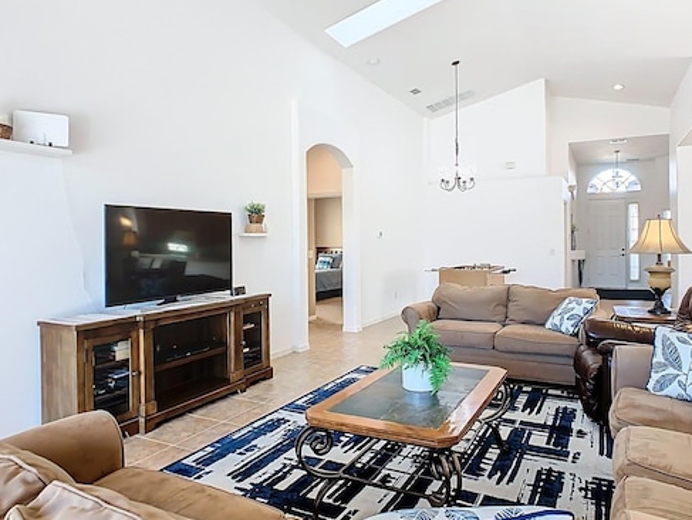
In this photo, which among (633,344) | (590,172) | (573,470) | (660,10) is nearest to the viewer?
(573,470)

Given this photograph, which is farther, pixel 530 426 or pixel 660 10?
pixel 660 10

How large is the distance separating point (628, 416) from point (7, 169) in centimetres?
377

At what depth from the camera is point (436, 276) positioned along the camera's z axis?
9493 millimetres

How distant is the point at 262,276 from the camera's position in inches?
212

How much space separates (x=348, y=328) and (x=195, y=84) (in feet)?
13.0

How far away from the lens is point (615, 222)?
12.4 m

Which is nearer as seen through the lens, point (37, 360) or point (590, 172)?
point (37, 360)

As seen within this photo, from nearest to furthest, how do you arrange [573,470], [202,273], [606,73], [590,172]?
1. [573,470]
2. [202,273]
3. [606,73]
4. [590,172]

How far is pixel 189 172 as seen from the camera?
4413mm

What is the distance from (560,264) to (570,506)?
22.6ft

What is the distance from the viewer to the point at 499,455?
9.76ft

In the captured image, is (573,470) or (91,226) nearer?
(573,470)

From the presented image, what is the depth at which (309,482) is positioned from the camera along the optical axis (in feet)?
8.83

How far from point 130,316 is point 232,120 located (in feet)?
7.62

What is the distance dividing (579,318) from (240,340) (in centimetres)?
295

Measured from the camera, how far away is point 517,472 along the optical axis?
9.03 ft

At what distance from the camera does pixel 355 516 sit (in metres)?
2.37

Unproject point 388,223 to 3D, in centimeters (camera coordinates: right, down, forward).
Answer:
(70, -60, 811)

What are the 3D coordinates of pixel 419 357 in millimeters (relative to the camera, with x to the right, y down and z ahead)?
(409, 535, 2736)

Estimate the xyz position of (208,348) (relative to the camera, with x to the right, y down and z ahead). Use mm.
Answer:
(-1129, 726, 4118)

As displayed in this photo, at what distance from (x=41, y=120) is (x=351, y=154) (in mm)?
4205

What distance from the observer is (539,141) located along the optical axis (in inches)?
340
